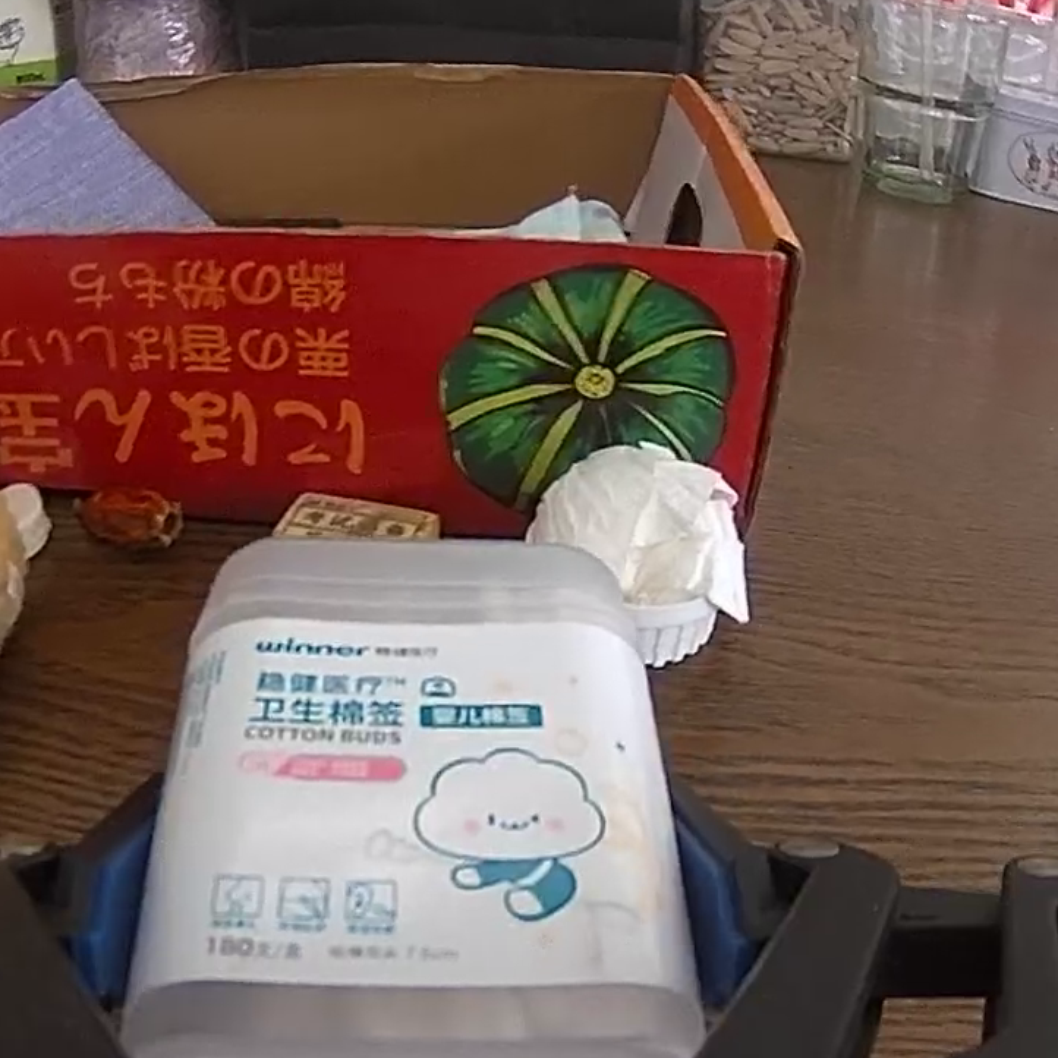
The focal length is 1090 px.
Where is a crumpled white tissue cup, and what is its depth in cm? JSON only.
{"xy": [649, 535], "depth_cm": 20.2}
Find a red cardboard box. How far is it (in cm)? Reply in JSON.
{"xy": [180, 372], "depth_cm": 22.8}
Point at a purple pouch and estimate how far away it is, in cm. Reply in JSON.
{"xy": [32, 183], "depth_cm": 39.2}
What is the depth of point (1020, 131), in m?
0.52
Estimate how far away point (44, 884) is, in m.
0.10
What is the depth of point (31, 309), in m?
0.22
